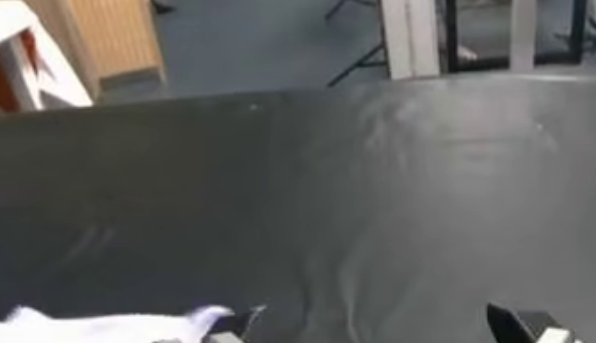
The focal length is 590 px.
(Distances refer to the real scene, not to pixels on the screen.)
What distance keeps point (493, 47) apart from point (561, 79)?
89.09 inches

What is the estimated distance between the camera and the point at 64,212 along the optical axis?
51.2 centimetres

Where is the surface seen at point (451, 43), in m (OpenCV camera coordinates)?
(0.590, -0.491, 2.207)

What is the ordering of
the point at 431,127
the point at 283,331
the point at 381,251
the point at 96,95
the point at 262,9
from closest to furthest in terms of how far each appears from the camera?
the point at 283,331 < the point at 381,251 < the point at 431,127 < the point at 96,95 < the point at 262,9

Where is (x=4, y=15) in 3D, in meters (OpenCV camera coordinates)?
(-0.586, -0.314, 1.233)

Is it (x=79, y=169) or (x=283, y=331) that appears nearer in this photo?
(x=283, y=331)

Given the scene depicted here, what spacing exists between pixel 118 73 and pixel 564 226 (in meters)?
2.708

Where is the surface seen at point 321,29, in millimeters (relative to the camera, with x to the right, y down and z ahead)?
(137, -796, 3294)

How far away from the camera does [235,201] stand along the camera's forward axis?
1.572ft

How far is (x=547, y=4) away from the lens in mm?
2959

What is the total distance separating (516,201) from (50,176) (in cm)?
41.9

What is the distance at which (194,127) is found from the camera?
0.609 meters

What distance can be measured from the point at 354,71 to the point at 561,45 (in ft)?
2.959

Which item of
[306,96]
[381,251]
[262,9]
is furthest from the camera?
[262,9]

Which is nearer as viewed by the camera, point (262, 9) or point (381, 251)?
point (381, 251)

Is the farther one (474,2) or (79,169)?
(474,2)

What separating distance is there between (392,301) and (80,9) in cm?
255.6

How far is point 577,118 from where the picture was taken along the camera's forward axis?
0.497 meters

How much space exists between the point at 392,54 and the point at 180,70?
194.7 centimetres

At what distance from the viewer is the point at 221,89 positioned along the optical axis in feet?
9.156

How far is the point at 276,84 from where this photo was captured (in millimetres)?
2731

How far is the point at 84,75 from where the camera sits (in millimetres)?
2400

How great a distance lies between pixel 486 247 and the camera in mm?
381
